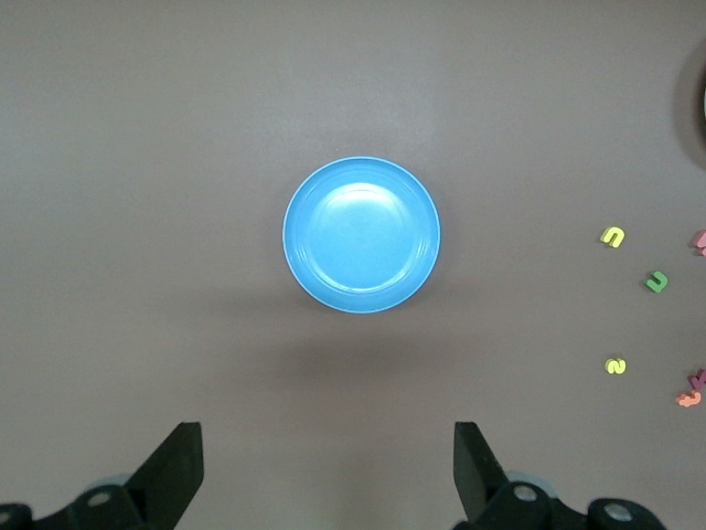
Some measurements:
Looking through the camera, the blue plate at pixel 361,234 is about 55.5 cm away.
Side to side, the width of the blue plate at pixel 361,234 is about 19.6 cm.
